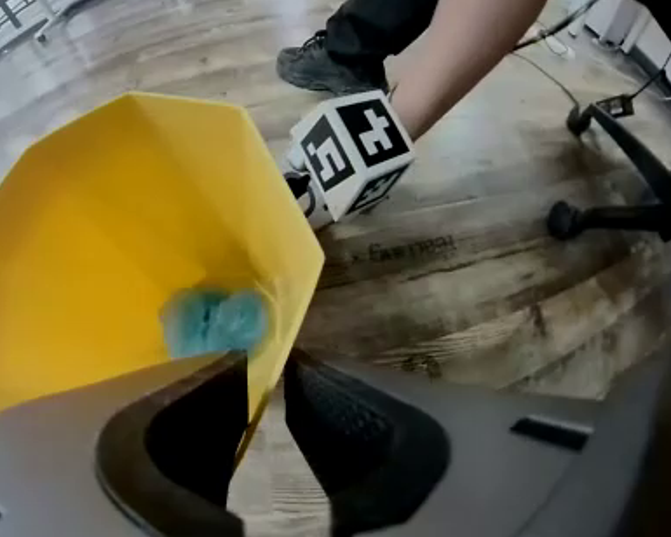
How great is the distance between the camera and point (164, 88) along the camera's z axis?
48.8cm

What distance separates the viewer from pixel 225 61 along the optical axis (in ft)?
1.741

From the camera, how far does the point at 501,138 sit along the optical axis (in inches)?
20.33

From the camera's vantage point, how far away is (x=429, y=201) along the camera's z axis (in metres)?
0.449

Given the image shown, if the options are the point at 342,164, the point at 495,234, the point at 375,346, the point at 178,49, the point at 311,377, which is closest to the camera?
the point at 311,377

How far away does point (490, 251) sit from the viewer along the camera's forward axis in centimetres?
43.6

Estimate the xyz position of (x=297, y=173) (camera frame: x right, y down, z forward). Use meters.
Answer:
(-0.041, -0.107, 0.284)

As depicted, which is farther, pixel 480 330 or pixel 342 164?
pixel 480 330

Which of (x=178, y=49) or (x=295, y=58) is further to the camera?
(x=178, y=49)

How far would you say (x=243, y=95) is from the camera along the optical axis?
0.495m

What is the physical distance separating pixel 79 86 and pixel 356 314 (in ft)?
3.599

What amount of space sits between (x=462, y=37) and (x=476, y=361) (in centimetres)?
39.9

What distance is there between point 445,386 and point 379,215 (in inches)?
14.91

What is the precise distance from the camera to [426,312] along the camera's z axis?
39.7 centimetres

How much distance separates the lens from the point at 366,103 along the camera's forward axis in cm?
18.7

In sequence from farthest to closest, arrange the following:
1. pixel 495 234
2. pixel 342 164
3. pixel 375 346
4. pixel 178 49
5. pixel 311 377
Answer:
pixel 178 49 > pixel 495 234 > pixel 375 346 > pixel 342 164 > pixel 311 377

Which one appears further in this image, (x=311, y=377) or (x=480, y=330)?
(x=480, y=330)

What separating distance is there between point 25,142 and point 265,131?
828 millimetres

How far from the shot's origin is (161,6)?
658 millimetres

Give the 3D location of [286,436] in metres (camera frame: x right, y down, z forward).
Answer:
(-0.053, 0.225, 0.326)

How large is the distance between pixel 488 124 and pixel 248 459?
75.5 cm

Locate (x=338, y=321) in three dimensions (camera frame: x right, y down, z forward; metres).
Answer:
(0.006, 0.075, 0.379)

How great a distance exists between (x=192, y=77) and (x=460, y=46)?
65.6cm
